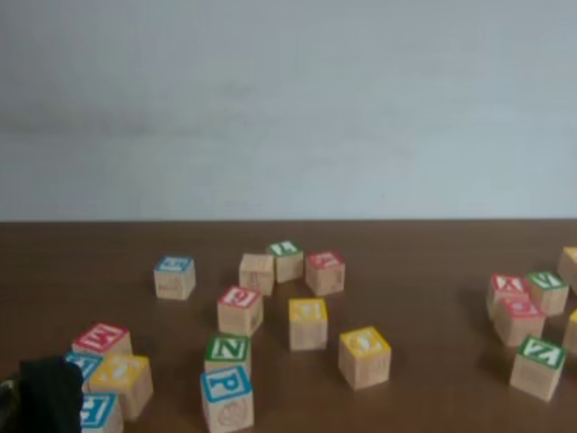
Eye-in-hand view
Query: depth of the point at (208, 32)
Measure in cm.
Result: 55.8 cm.
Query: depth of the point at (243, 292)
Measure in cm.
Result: 44.2 cm.
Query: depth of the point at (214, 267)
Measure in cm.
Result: 54.5 cm.
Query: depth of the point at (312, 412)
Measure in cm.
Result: 35.5 cm.
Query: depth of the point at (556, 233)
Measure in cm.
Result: 61.9 cm.
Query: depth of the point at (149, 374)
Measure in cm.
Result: 36.6 cm.
